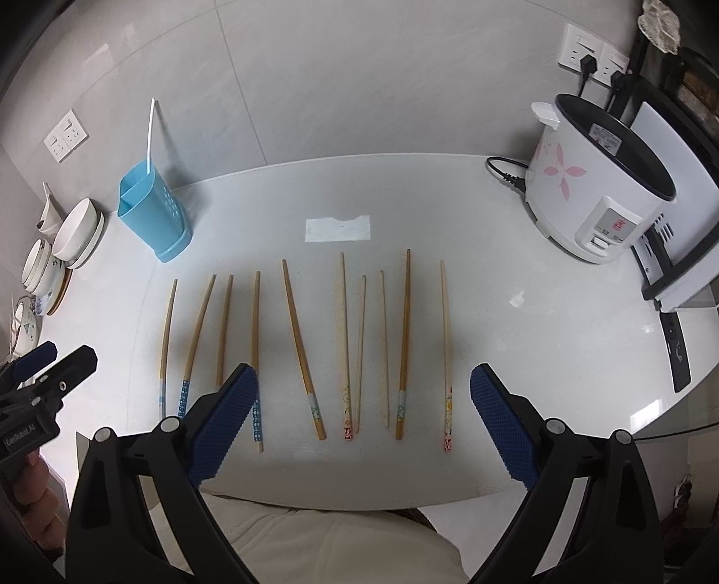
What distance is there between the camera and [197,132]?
0.369 metres

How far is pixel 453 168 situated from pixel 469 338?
308mm

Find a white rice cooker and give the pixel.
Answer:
[593,189]

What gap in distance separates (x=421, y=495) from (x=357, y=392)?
14.1 centimetres

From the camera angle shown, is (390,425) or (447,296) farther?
(447,296)

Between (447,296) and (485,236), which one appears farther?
(485,236)

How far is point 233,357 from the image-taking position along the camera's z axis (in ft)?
1.038

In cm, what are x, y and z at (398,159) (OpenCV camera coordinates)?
(6.2, -24.4, 45.7)

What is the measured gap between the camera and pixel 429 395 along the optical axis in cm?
28.8

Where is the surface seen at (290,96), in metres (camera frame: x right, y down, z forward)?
(-0.116, -0.313, 0.344)

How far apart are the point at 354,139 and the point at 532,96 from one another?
33.6 centimetres

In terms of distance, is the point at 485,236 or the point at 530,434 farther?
the point at 485,236

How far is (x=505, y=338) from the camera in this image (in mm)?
309

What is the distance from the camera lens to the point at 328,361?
1.020 feet

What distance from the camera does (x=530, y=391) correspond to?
0.277 meters

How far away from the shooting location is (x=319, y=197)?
0.424 m

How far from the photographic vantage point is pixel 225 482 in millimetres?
246

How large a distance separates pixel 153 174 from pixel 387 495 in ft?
1.828

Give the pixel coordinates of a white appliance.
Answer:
(683, 252)
